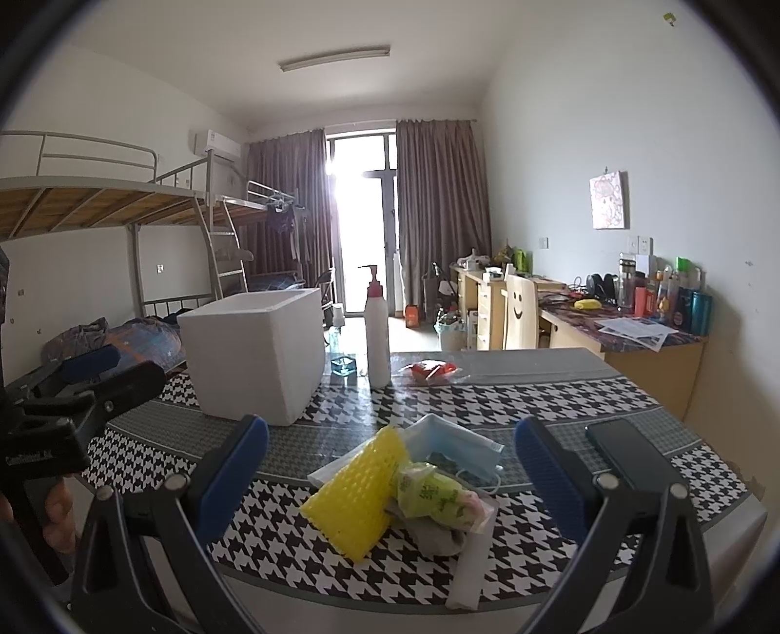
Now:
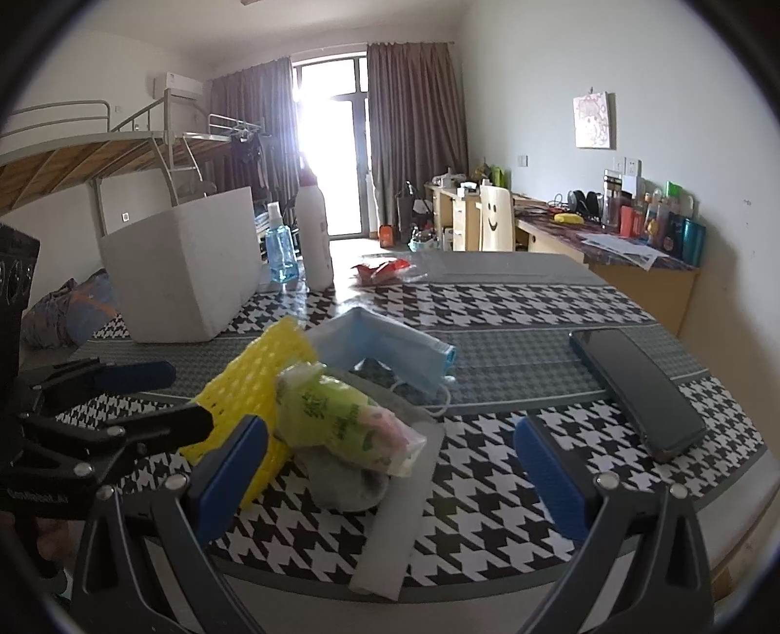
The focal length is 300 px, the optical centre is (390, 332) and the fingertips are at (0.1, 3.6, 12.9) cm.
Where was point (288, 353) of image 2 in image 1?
[391, 453]
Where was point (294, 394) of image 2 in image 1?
[416, 485]
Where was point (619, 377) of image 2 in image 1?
[622, 458]
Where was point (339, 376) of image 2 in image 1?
[441, 472]
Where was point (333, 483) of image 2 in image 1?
[435, 539]
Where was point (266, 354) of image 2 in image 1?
[377, 454]
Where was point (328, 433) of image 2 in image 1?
[434, 508]
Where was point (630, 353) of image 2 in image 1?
[633, 438]
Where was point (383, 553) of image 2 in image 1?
[466, 582]
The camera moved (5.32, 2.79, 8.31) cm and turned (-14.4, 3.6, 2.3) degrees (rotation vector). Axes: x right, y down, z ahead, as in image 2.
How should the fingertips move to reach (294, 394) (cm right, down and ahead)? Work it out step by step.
Match in image 1: (416, 485)
Lens distortion: too large to triangulate
Estimated depth ≈ 13.0 cm
Right of the camera ≈ -4.4 cm
Down from the camera ≈ 2.8 cm
From the fingertips = (right, down, depth) - fingertips = (-4.4, 2.8, 13.0) - (0.1, 3.6, 12.9) = (-4.5, -0.8, 0.1) cm
Would the fingertips close on that exact spot? maybe
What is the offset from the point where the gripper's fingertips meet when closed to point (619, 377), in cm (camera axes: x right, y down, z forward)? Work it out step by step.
Match in image 1: (622, 458)
Lens distortion: too large to triangulate
Estimated depth ≈ 19.7 cm
Right of the camera ≈ 19.4 cm
Down from the camera ≈ 3.8 cm
From the fingertips = (right, down, depth) - fingertips = (19.4, 3.8, 19.7) - (0.1, 3.6, 12.9) = (19.3, 0.2, 6.8) cm
Would the fingertips close on that exact spot? no
